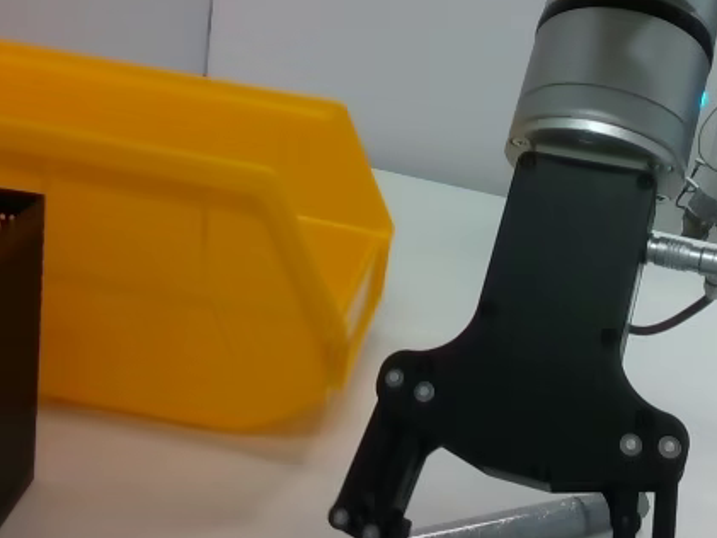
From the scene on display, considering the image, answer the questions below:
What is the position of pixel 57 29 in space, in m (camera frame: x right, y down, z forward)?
(-0.195, -0.156, 0.686)

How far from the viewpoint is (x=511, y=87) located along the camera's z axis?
0.85m

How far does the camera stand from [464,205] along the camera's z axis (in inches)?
31.26

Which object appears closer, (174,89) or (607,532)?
(607,532)

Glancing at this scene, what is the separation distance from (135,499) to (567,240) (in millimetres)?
204

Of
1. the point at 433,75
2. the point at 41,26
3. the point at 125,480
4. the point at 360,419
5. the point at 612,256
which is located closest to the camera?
the point at 612,256

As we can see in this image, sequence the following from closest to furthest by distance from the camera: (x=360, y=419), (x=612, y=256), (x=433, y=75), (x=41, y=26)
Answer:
(x=612, y=256), (x=360, y=419), (x=41, y=26), (x=433, y=75)

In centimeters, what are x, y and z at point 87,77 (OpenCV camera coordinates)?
(-13.4, -9.5, 52.1)

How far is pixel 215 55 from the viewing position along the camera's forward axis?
35.61 inches

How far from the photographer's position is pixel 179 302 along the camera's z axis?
0.41 meters

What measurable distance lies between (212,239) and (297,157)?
0.12 meters

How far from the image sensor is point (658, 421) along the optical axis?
261 mm

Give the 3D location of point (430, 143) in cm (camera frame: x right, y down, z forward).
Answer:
(6.1, -10.8, 88.4)

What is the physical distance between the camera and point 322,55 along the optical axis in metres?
0.88

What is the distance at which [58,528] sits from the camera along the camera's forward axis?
370mm

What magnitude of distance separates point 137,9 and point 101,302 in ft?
1.36

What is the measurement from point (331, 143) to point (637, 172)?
0.26 m

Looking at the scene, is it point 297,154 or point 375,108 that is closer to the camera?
point 297,154

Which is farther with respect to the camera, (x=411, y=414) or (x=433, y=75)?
(x=433, y=75)

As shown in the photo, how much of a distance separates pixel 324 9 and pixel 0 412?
1.952 ft

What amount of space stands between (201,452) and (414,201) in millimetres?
395

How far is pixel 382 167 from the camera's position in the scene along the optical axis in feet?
2.96

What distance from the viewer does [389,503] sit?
0.909ft
